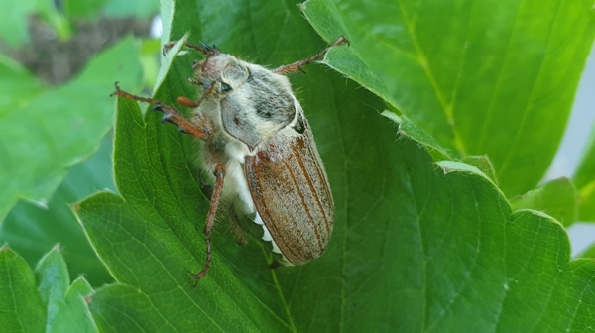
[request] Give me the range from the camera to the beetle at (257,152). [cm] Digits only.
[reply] 10.6
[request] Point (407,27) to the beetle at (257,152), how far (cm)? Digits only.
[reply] 2.2
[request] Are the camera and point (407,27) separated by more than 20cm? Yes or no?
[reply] no
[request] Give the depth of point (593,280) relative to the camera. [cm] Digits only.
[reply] 8.6
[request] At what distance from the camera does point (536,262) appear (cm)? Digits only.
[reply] 8.7
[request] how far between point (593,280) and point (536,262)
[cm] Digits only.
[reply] 0.5
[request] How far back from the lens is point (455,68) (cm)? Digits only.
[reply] 10.1
